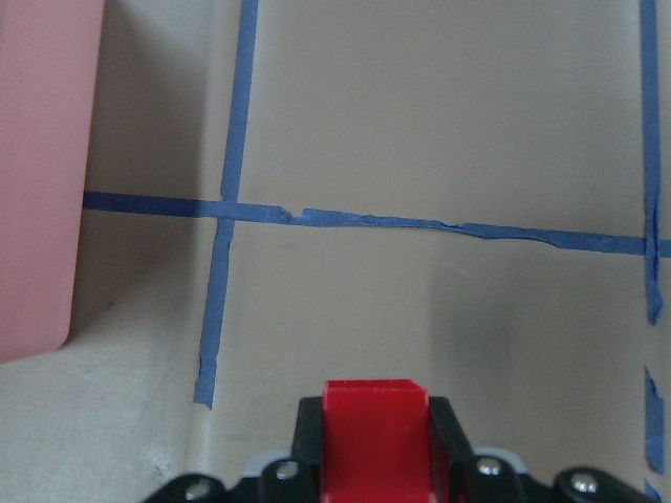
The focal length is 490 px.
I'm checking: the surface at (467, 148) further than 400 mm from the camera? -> no
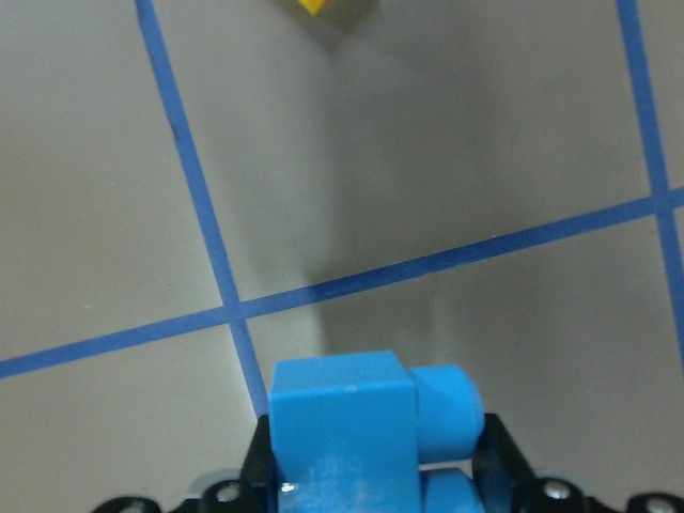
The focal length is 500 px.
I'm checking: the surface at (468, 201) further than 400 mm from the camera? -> no
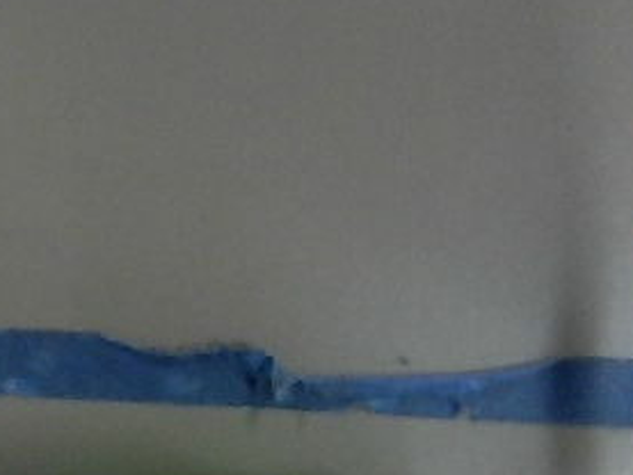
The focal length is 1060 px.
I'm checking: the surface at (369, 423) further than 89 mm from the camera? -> yes
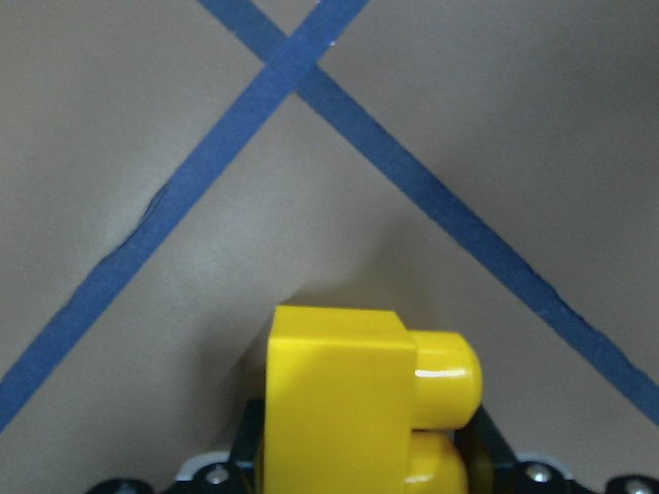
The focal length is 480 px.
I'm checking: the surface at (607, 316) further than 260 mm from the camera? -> no
